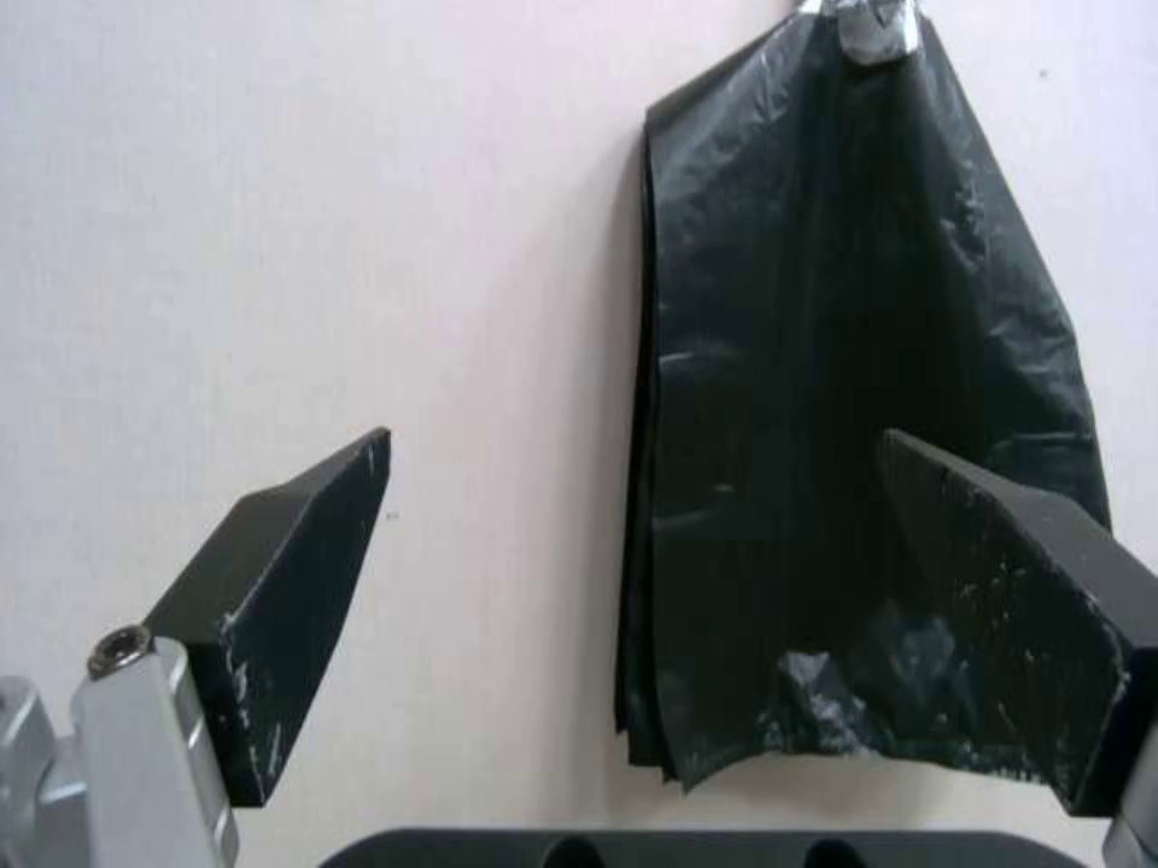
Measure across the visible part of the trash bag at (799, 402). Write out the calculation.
Physical size ≈ 28.3 cm
Opposite edges: (635, 394), (1093, 417)
Size in pixels = √((1093 - 635)² + (417 - 394)²) = 459 px
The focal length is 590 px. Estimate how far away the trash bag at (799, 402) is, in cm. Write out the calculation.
Depth = focal length · physical size / size in pixels = 590 · 28.3 / 459 = 36.4 cm
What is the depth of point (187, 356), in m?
0.34
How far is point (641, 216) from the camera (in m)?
0.38
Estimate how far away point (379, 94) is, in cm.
34.1
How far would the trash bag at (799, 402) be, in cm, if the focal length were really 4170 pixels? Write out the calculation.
Depth = focal length · physical size / size in pixels = 4170 · 28.3 / 459 = 257.1 cm
